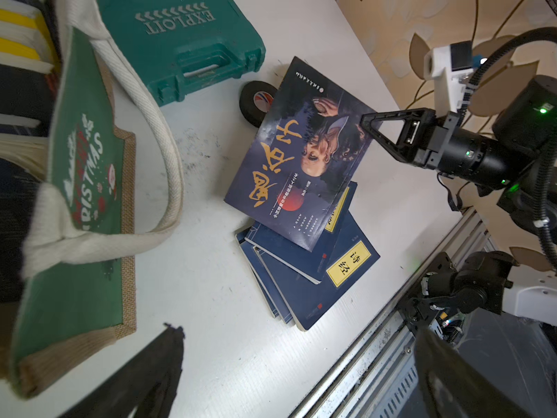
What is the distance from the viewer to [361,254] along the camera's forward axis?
387 millimetres

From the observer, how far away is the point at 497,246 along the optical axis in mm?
589

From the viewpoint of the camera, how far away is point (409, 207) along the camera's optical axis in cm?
51.4

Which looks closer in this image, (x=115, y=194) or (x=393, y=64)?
(x=115, y=194)

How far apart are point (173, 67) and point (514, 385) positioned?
0.88 meters

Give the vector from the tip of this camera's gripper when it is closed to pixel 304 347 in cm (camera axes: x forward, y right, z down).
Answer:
(25.9, 3.3, 14.8)

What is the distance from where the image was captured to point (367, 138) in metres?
0.34

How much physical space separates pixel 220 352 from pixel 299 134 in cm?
30.1

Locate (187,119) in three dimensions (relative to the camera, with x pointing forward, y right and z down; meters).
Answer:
(0.397, -0.146, -0.137)

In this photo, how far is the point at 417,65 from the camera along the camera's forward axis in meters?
0.59

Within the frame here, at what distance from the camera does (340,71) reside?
1.854ft

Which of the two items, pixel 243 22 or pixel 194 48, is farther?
pixel 243 22

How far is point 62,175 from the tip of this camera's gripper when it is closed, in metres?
0.16

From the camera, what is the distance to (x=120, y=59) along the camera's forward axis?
0.557ft

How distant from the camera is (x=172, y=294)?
32.0 centimetres

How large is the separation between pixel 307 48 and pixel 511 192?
1.616ft

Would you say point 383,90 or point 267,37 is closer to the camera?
point 267,37

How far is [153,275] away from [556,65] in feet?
2.55

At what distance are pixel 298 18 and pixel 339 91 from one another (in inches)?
13.88

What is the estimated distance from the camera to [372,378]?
37.1 cm

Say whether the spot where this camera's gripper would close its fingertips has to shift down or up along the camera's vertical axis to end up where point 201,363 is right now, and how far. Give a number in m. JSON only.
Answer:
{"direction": "down", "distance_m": 0.135}

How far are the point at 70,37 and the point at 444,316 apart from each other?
0.61 m

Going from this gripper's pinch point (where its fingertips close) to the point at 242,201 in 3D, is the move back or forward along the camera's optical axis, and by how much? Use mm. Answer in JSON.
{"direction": "forward", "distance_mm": 237}

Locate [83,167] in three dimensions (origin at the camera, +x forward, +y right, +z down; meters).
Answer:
(0.186, -0.142, -0.029)

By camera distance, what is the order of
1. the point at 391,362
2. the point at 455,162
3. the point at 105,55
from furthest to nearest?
the point at 391,362 → the point at 455,162 → the point at 105,55

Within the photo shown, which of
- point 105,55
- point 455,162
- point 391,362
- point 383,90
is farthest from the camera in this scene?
point 383,90

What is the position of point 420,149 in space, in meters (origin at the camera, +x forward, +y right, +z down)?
(0.277, 0.180, -0.070)
